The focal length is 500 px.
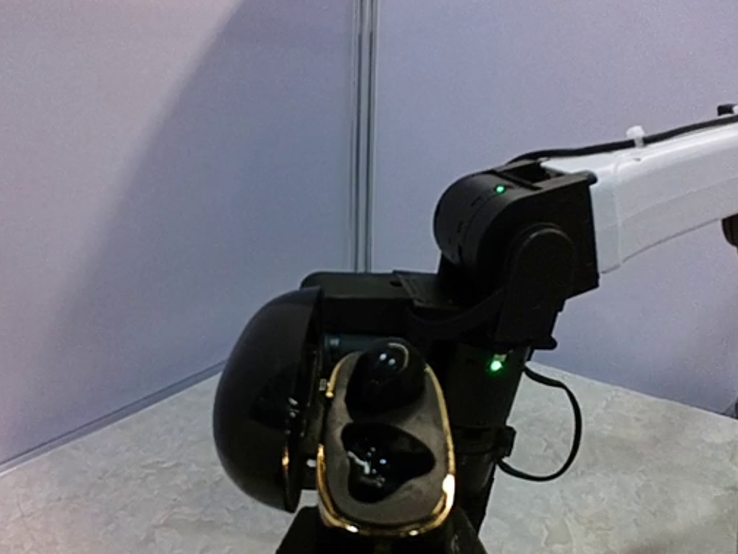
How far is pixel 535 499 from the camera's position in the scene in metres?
0.470

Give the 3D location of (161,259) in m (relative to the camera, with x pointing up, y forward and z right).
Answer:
(0.023, 0.637, -0.282)

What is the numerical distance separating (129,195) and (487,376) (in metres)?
0.515

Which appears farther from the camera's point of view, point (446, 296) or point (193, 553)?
point (193, 553)

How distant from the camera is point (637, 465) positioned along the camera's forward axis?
19.90 inches

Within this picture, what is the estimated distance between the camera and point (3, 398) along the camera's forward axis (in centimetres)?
47.4

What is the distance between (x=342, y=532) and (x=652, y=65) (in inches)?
29.51

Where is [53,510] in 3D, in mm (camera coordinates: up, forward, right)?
(-245, 411, -332)

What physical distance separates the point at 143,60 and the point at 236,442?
615 mm

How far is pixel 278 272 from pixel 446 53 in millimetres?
471

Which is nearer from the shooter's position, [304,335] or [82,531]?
[304,335]

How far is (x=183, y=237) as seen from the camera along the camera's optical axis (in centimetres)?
65.9

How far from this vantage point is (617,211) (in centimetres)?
22.7

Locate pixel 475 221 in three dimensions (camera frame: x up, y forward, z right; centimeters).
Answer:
(2.5, 22.4, 4.9)

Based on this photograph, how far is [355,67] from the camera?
0.868 metres

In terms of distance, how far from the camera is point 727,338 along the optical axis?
0.618 meters

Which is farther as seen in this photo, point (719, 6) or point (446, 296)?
point (719, 6)

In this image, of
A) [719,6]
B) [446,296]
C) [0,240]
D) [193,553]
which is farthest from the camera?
[719,6]

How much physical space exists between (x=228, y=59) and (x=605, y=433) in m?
0.721

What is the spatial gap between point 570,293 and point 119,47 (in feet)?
1.858

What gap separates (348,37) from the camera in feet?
2.742

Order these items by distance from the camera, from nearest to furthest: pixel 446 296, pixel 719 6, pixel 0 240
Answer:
pixel 446 296 < pixel 0 240 < pixel 719 6

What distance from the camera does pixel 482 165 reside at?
80.1 centimetres
